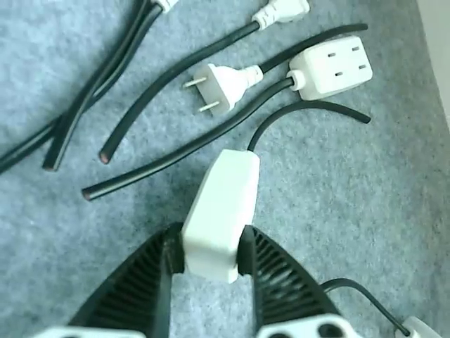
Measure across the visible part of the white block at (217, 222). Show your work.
True size: about 5.2 cm
Endpoints: (203, 277), (236, 150)
Size in the image = sqrt((236 - 203)^2 + (277 - 150)^2) = 131 px
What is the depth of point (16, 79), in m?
0.119
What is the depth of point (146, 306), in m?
0.084
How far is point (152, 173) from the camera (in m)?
0.137
